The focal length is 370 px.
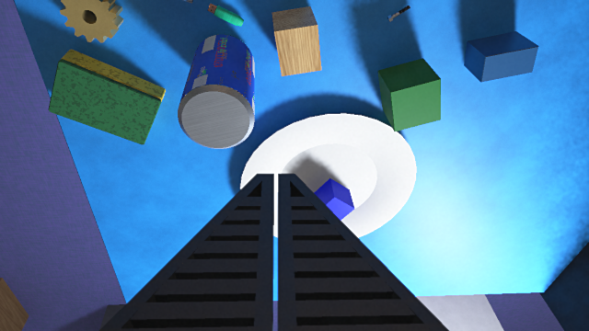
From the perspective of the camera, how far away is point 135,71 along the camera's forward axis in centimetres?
41.6

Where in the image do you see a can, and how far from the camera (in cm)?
(219, 94), 30.8 cm

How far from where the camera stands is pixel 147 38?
394 millimetres

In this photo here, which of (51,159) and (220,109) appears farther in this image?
(51,159)

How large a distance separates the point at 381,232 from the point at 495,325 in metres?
1.61

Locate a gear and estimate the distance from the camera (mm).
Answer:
[88,19], 363 mm

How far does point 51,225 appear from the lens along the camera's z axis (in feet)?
5.98

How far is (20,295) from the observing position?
2157mm

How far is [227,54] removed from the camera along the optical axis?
356 mm

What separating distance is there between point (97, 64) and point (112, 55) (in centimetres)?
1.9

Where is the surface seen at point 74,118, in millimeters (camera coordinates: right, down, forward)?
(-243, -52, 411)

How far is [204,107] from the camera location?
0.31 metres

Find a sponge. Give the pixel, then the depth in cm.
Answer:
[104,97], 39.9 cm

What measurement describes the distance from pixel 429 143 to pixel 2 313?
2.49 metres

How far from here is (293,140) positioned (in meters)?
0.48

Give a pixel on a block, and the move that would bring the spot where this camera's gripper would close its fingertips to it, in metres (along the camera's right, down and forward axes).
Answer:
(297, 40), offset (0.008, -0.124, 0.242)

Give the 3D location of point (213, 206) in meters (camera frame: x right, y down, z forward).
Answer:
(-0.121, 0.061, 0.559)

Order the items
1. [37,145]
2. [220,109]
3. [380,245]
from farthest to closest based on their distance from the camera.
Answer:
[37,145]
[380,245]
[220,109]

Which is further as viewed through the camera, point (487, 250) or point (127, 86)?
point (487, 250)

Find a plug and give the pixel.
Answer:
[225, 15]

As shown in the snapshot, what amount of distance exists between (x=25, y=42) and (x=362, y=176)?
1.32 m

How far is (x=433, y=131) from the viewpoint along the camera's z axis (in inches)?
19.83

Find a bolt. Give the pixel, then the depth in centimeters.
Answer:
(397,14), 39.5 centimeters
